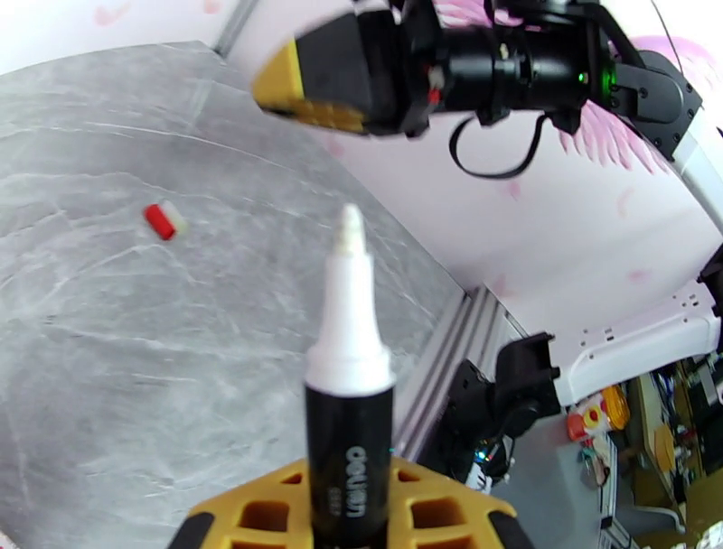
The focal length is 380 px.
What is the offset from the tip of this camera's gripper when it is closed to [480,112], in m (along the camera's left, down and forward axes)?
(-0.069, -0.147, 0.100)

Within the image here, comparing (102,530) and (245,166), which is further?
(245,166)

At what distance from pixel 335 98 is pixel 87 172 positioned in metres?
0.316

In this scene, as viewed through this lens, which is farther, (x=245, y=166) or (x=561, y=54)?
(x=245, y=166)

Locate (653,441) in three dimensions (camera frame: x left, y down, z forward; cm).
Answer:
(-132.5, 68.8, 112.6)

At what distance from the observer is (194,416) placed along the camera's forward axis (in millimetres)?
265

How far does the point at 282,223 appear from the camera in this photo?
448 mm

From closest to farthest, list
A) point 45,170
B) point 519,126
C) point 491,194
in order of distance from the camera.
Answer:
1. point 45,170
2. point 519,126
3. point 491,194

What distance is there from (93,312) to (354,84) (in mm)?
262

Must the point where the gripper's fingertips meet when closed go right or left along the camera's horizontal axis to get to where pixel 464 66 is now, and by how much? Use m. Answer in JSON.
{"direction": "right", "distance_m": 0.055}

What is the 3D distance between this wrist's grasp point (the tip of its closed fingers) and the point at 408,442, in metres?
0.312

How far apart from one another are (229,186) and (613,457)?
92.9 centimetres

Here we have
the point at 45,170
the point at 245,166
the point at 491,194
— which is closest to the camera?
the point at 45,170

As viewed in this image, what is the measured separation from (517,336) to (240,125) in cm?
59.2

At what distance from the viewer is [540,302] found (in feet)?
2.126

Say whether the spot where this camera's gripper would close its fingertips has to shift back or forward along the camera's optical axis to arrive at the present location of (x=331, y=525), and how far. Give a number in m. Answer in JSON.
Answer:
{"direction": "back", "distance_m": 0.035}

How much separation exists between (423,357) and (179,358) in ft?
0.961

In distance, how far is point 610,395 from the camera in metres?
0.525

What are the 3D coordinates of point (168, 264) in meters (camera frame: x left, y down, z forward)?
(0.174, -0.020, 0.325)

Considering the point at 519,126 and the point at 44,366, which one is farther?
the point at 519,126

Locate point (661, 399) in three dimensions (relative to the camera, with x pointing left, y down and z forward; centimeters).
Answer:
(-180.1, 67.0, 154.3)

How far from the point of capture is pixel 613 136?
0.469m

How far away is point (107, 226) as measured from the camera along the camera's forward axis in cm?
30.1

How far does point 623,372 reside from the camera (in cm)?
27.9

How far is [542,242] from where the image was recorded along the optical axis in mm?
599

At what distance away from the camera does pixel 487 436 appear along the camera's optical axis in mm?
377

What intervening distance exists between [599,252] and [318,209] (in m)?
0.488
